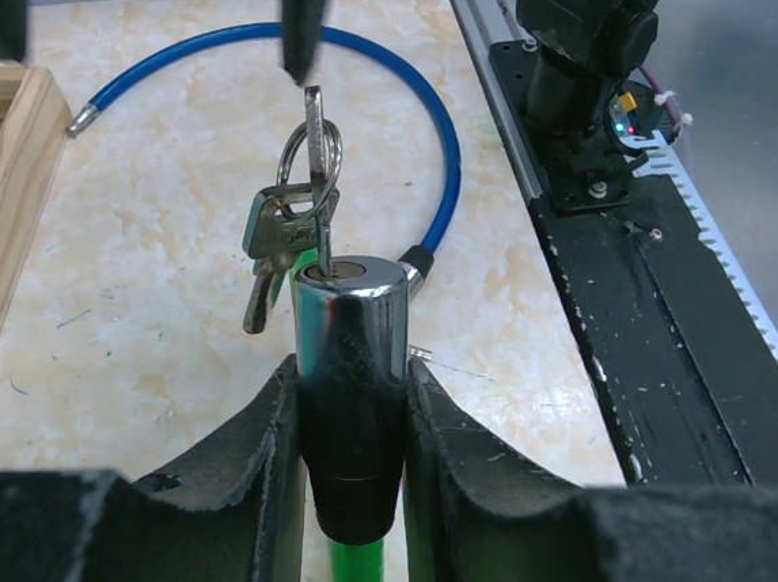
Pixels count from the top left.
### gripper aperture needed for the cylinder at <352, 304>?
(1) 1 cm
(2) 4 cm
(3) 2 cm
3

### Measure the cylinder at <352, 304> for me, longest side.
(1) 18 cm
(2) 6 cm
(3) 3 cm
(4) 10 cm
2

